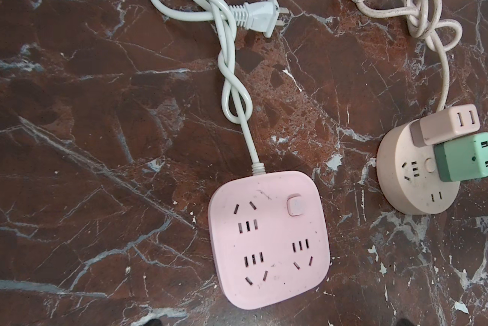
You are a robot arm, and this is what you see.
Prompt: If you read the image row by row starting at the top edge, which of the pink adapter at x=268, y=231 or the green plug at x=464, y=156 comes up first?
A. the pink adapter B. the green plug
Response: B

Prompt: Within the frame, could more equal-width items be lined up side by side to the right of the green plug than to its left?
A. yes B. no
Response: B

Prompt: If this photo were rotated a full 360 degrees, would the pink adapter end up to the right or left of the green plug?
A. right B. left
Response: B

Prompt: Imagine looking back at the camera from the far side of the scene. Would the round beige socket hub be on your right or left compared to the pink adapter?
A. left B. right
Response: A

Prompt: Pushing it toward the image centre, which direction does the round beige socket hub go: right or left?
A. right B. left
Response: B

